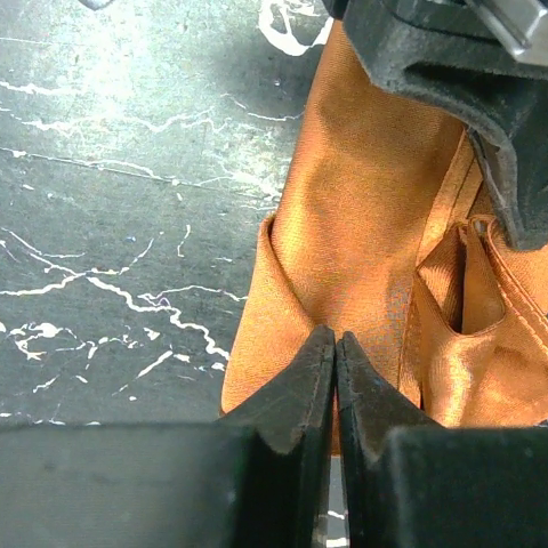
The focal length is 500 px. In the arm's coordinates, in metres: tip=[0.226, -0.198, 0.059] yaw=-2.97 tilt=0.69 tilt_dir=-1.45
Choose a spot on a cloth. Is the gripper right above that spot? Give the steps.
Cloth: pixel (388, 263)
Spot straight below the gripper: (331, 311)
Offset right in the image ≈ 0.021 m
Offset up in the image ≈ 0.017 m
Image right, in the arm's axes = (cos(yaw), sin(yaw)) = (cos(-2.97), sin(-2.97)) = (-0.985, -0.171)
Image up, in the arm's axes = (-sin(yaw), cos(yaw)) = (0.171, -0.985)
Move = offset right × image right + offset up × image up = 0.021 × (-0.985, -0.171) + 0.017 × (0.171, -0.985) = (-0.018, -0.020) m
Target = tip + move = (0.226, -0.198) + (-0.018, -0.020) = (0.208, -0.218) m
Distance to move = √((-0.018)² + (-0.020)²) = 0.027 m
Lined up (within 0.02 m)? 0.027 ≥ 0.02, so no
